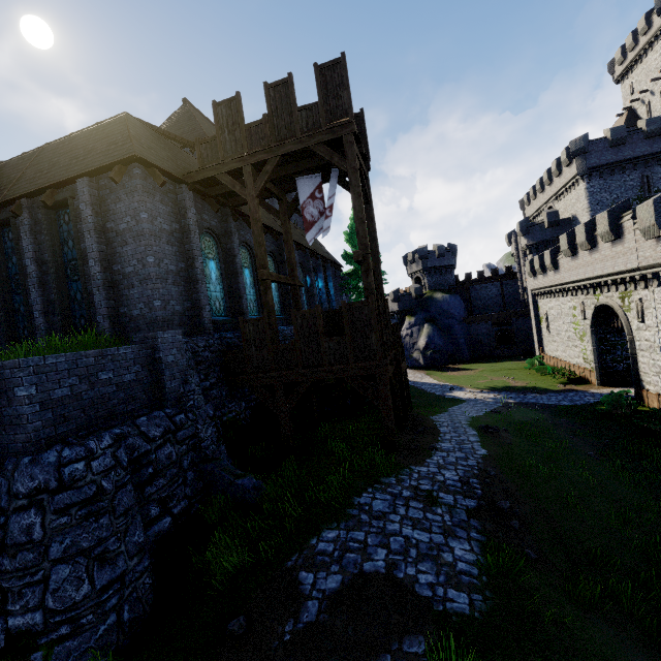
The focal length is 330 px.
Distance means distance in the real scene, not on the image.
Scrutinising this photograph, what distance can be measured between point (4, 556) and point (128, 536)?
1863 millimetres

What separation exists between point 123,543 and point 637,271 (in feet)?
85.2

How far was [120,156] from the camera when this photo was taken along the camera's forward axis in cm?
1085

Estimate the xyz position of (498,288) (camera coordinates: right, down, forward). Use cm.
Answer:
(2649, -660, 5216)

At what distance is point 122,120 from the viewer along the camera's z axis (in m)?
12.6

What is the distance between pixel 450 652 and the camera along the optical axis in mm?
4820

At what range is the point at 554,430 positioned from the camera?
17438 millimetres

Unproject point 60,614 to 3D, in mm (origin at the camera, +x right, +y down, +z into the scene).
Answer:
(-4603, 4832, 5633)

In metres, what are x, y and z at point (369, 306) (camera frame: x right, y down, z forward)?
(1.30, -0.82, 11.12)

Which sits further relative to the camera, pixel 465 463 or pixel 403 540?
pixel 465 463

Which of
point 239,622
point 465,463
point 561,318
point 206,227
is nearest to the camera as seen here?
point 239,622

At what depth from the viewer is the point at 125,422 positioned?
8328 millimetres

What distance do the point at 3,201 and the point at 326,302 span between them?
20834mm

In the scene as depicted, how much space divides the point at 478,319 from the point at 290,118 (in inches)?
1658

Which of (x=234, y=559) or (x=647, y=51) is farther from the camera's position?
(x=647, y=51)

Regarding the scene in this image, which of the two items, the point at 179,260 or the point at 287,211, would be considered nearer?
the point at 179,260

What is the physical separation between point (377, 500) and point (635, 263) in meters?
20.9

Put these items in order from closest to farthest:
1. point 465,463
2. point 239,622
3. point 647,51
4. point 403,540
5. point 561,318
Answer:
point 239,622
point 403,540
point 465,463
point 561,318
point 647,51

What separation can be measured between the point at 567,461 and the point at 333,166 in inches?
605

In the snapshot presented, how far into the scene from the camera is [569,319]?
29.7 meters

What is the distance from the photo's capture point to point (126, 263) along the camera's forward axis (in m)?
11.5

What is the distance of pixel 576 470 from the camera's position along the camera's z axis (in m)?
12.7

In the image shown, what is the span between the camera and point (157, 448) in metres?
8.47
